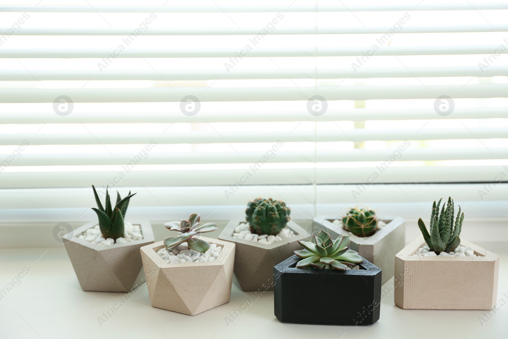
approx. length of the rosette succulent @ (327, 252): 0.080 m
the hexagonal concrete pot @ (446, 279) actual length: 0.122 m
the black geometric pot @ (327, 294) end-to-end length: 0.122 m
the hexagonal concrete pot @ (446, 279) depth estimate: 0.716 m
